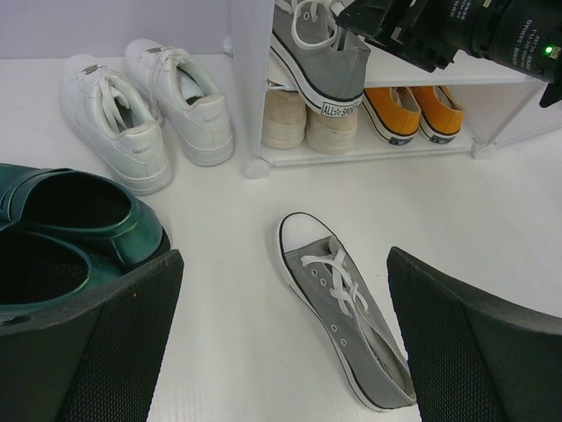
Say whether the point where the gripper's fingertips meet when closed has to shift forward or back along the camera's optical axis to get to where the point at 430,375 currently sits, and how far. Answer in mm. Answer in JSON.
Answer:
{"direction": "back", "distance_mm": 47}

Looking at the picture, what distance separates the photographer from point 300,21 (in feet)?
1.245

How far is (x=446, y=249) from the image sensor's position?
495mm

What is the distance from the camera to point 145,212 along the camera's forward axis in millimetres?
371

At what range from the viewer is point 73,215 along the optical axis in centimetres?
38.3

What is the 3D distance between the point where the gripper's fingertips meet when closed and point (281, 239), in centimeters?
27.9

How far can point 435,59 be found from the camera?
0.961 feet

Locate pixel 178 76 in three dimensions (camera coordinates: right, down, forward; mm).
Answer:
(-155, -197, 493)

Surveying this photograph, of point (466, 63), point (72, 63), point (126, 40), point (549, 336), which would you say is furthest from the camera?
point (126, 40)

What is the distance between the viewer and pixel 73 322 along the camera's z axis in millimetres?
74

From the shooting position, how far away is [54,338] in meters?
0.068

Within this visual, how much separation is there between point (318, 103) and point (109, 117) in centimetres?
26.5

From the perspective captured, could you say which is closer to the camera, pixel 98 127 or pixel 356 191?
pixel 98 127

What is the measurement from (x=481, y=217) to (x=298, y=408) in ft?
1.299

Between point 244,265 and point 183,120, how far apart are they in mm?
210

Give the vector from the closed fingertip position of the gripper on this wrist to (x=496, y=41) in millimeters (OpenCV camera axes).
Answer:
(149, -138, 89)

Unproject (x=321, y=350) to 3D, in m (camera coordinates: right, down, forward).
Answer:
(0.042, 0.160, 0.398)

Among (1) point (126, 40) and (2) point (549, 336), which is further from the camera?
(1) point (126, 40)

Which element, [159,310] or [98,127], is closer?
[159,310]

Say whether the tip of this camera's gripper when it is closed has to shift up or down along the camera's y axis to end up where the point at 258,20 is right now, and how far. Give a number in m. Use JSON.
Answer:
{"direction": "up", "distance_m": 0.224}

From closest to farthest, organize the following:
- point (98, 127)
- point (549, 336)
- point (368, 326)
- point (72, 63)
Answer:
1. point (549, 336)
2. point (368, 326)
3. point (98, 127)
4. point (72, 63)

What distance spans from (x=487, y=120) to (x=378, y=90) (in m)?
0.194

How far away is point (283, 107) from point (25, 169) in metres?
0.337

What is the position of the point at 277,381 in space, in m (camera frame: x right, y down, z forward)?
(-0.009, 0.185, 0.375)

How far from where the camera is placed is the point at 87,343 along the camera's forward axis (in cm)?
7.9

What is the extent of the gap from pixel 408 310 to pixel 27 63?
731 millimetres

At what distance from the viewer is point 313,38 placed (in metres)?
0.368
